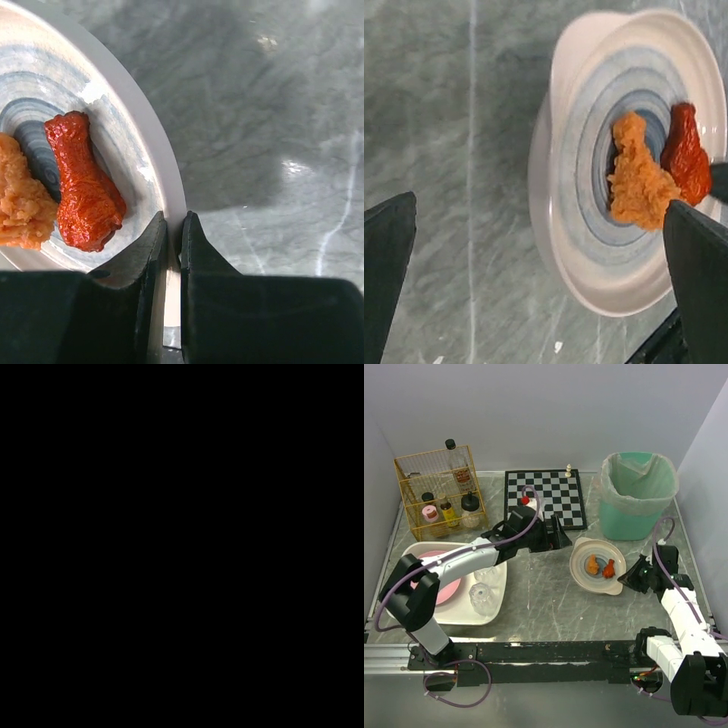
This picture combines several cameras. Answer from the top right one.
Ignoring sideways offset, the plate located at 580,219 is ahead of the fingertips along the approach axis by 5.1 centimetres.
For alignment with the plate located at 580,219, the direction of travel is right.
